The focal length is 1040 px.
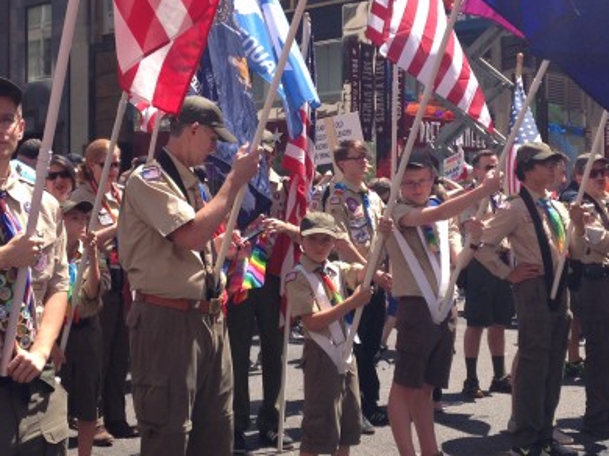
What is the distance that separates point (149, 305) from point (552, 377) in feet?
10.8

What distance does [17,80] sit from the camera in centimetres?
2706

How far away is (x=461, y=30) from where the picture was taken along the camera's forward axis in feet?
67.9

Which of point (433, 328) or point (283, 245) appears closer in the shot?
point (433, 328)

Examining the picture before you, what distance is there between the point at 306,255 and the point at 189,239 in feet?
4.56

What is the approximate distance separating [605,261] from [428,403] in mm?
2101

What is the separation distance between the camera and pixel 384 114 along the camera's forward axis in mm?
19806

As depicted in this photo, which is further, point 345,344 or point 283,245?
point 283,245

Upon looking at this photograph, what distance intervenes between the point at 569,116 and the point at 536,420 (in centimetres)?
1862

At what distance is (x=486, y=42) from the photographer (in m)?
19.5

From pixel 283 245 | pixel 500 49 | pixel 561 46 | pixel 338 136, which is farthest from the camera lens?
pixel 500 49

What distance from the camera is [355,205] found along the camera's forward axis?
24.7ft

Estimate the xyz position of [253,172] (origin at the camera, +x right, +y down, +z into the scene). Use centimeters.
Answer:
(-21, -23, 430)

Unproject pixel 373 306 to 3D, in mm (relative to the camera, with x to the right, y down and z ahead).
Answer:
(555, 629, 8380)

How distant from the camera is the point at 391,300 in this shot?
31.2 ft

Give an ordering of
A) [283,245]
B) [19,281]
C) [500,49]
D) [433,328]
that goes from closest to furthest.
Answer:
[19,281]
[433,328]
[283,245]
[500,49]

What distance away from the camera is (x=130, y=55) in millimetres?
4201

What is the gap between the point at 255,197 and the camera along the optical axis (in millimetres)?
6931

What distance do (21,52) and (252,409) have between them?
70.1ft

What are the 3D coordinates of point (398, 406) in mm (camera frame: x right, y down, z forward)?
(559, 1058, 6227)

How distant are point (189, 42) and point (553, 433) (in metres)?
4.33

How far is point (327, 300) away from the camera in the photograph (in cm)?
565

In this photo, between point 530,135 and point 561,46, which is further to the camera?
point 530,135
